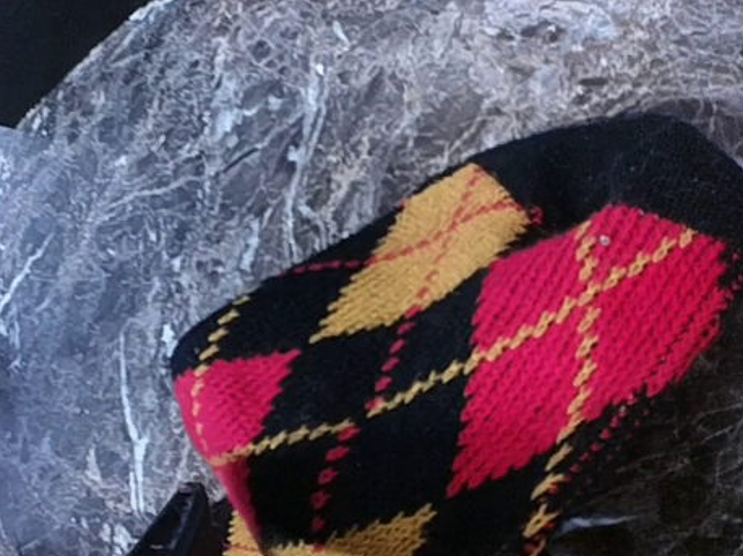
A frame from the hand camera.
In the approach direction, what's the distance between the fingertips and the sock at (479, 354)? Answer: About 0.7 centimeters.
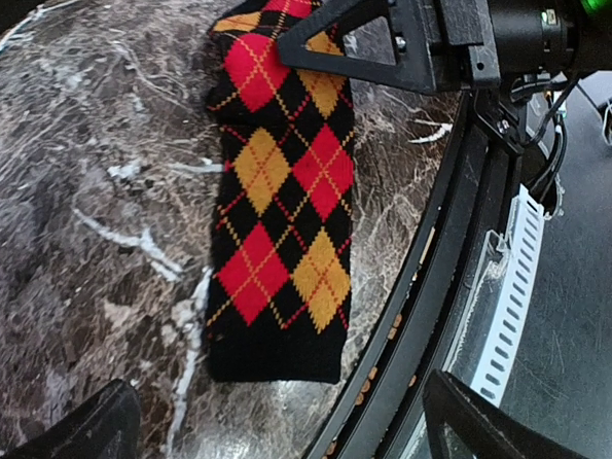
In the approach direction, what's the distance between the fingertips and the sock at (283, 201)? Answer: About 12.3 centimeters.
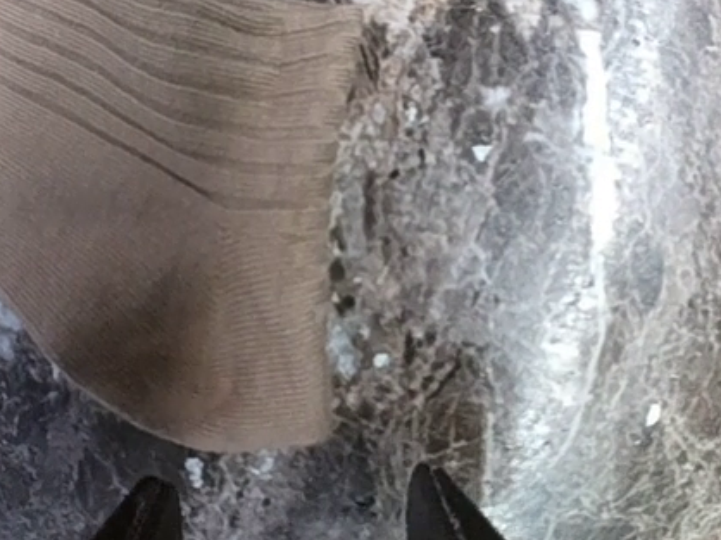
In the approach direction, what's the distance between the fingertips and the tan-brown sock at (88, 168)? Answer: About 5.2 centimeters.
